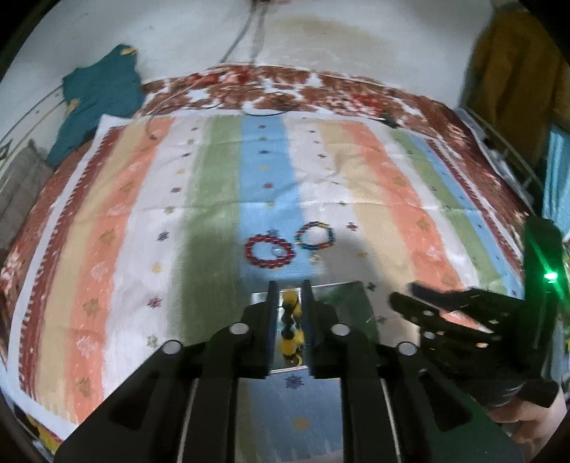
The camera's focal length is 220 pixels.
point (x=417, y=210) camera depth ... 44 centimeters
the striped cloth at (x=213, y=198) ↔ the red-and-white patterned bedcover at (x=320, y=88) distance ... 68 centimeters
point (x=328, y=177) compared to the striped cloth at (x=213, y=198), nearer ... the striped cloth at (x=213, y=198)
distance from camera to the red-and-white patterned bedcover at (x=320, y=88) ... 74 centimeters
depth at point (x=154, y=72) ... 63 centimeters
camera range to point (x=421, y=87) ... 81 centimeters
